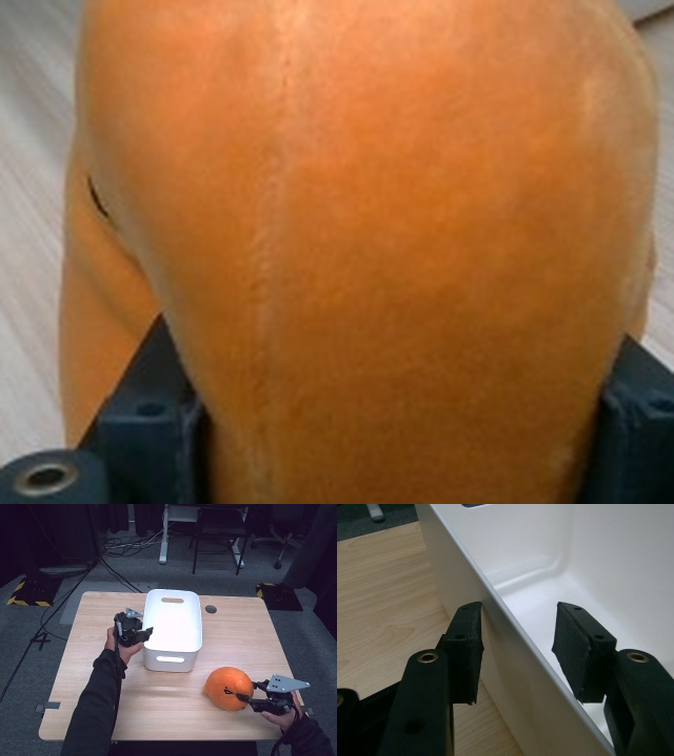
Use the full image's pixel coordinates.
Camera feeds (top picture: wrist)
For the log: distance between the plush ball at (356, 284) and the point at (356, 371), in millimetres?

9 mm

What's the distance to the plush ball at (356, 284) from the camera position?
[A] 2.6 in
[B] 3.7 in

A

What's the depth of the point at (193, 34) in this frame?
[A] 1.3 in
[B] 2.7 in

B

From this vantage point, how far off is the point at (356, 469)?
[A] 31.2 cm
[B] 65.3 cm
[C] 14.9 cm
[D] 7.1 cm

D

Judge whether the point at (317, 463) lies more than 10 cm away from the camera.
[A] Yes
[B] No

B

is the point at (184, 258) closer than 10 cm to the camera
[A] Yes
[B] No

A

